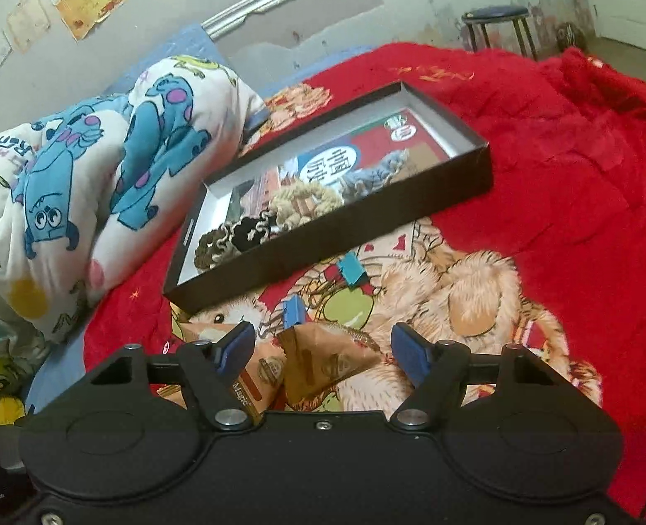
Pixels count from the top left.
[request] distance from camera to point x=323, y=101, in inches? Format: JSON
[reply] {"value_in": 20.1}
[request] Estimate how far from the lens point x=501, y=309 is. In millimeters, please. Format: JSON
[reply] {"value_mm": 154}
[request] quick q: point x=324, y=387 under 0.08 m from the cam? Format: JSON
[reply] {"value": false}
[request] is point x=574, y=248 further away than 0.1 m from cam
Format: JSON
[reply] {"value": true}
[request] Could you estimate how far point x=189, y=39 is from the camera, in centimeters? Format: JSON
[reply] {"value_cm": 84.5}
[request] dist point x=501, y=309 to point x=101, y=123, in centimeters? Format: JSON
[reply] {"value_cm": 62.3}
